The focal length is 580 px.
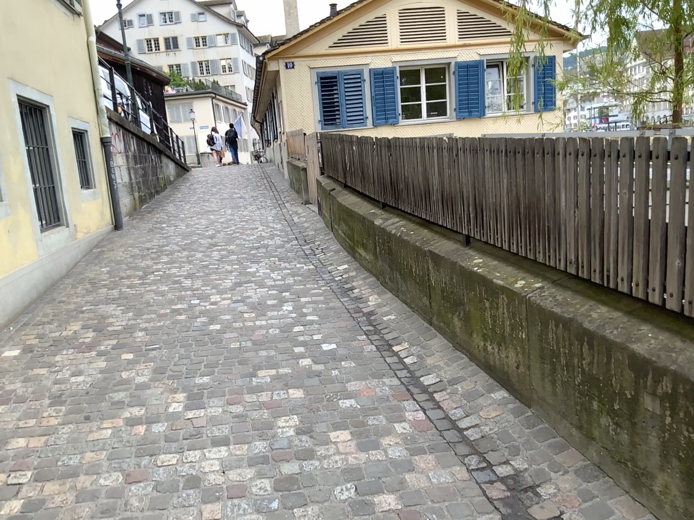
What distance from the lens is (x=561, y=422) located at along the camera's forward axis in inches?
99.0

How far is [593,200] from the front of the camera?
2291mm

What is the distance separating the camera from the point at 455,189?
3.56m

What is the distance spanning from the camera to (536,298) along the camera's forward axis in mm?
2562

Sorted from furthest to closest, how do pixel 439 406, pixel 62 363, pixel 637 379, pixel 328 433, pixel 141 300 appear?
pixel 141 300
pixel 62 363
pixel 439 406
pixel 328 433
pixel 637 379

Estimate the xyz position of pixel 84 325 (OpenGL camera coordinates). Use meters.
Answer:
(-1.94, -0.49, -4.35)

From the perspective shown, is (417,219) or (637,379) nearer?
(637,379)

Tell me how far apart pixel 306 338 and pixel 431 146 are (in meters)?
1.55

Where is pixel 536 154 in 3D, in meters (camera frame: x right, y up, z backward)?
(0.89, 0.48, -2.63)

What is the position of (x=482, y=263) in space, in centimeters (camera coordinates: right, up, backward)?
(77, -1, -313)

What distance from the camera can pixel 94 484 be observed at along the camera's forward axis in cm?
237

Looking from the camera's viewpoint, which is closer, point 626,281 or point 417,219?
point 626,281

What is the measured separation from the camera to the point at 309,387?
126 inches

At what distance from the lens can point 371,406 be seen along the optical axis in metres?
2.97

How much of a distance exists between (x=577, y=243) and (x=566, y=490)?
0.98m

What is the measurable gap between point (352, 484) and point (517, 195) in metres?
1.56

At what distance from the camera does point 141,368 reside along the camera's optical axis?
3.51 meters

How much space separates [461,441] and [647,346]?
97 cm

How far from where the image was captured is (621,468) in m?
2.17

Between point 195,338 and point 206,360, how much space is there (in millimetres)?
414

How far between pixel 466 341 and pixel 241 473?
154 cm

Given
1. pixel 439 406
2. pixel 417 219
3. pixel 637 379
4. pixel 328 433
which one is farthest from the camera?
pixel 417 219
